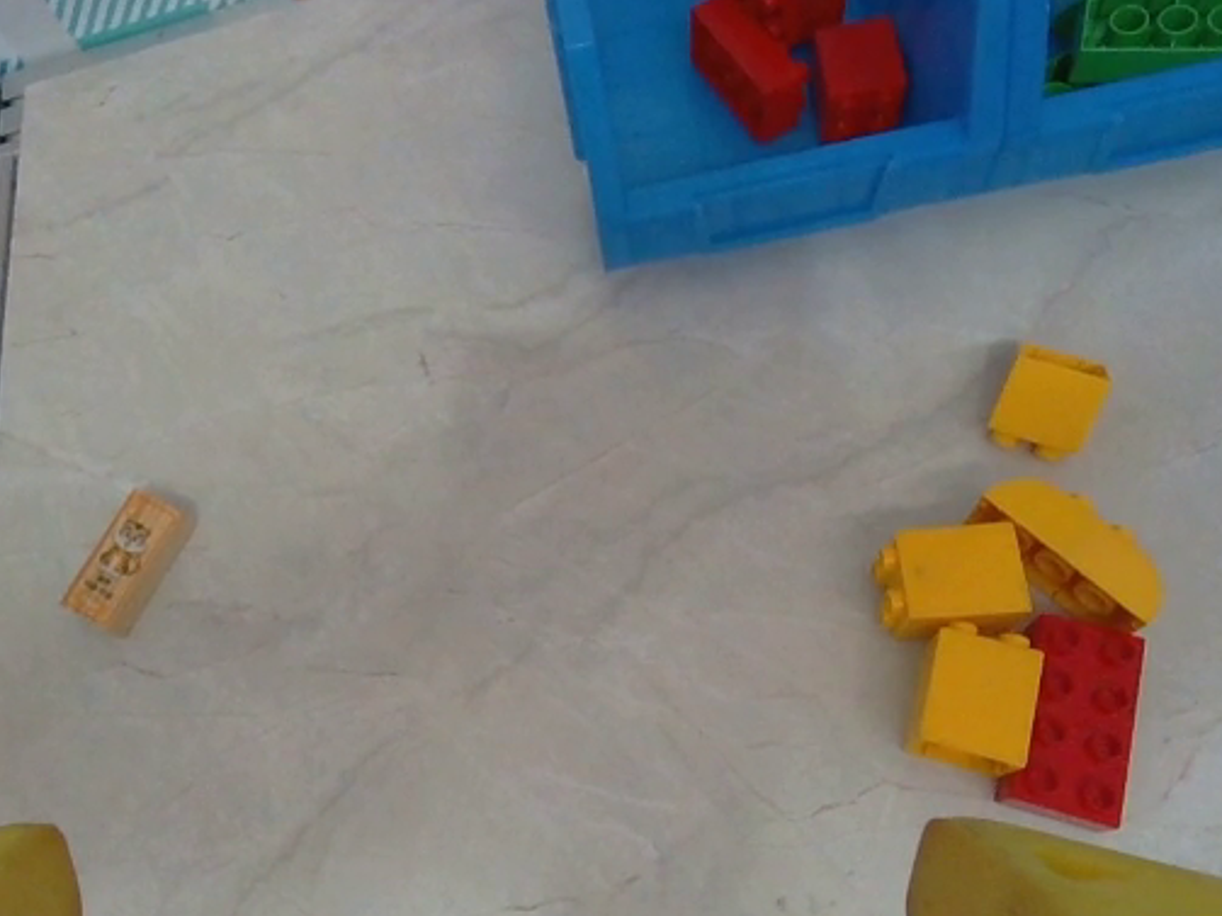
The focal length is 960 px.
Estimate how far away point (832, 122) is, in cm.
40.6
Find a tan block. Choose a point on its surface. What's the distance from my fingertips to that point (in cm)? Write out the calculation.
Where the fingertips would meet: pixel (490, 874), depth ≈ 9.3 cm
Tan block: pixel (127, 560), depth ≈ 41.3 cm
Ahead = object depth − fingertip depth = 41.3 − 9.3 = 32.0 cm
Right of the fingertips ≈ -15.4 cm
Down from the fingertips ≈ -1.5 cm
Straight-line distance = √(ahead² + right² + down²) = √(32.0² + (-15.4)² + (-1.5)²) = 35.5 cm
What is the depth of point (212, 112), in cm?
52.5
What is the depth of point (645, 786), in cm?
34.6
